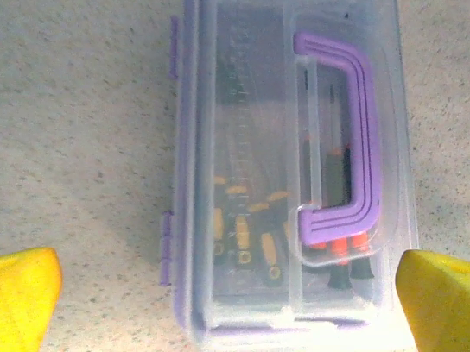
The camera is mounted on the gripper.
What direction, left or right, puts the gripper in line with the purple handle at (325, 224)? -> right
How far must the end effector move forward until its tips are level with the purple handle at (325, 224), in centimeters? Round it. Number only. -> 9
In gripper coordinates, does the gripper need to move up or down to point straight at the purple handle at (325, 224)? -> down
